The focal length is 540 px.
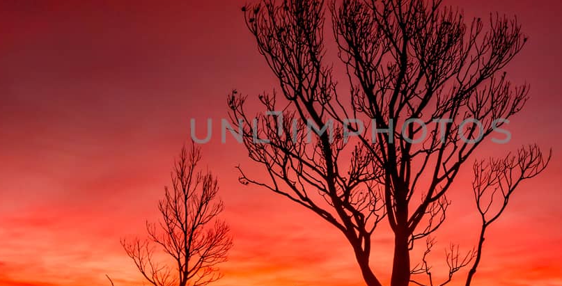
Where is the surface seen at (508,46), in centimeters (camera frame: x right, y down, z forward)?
(288, -122, 651)

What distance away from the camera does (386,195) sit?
19.6ft

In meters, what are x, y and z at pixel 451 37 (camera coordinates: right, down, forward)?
(2.10, -1.29, 6.40)

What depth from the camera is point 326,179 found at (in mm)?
6625

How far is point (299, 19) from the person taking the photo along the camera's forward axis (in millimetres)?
6764

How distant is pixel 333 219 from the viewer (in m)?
6.42

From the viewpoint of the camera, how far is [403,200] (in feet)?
19.6

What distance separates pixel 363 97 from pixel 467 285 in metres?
2.98

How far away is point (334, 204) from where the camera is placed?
6.36m

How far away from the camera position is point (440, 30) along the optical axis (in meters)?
6.42

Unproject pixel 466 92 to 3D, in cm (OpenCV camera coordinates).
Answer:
(228, -63, 642)

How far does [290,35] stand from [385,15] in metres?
1.21

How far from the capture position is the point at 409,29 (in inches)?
255

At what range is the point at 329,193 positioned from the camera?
6529mm
